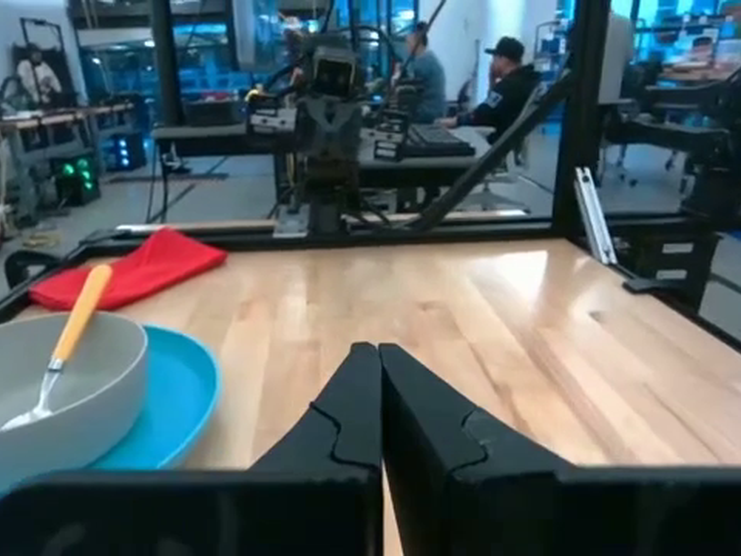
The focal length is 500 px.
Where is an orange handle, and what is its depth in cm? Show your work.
Position in the image: (99, 277)
Endpoints: (59, 361), (105, 264)
Span in the image = √((105 - 59)² + (361 - 264)²) = 107 px
Real span ≈ 9.2 cm
Distance = focal length · real span / span in the image = 500 · 9.2 / 107 = 43.0 cm
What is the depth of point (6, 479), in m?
0.288
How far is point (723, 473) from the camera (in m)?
0.035
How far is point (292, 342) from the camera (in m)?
0.498
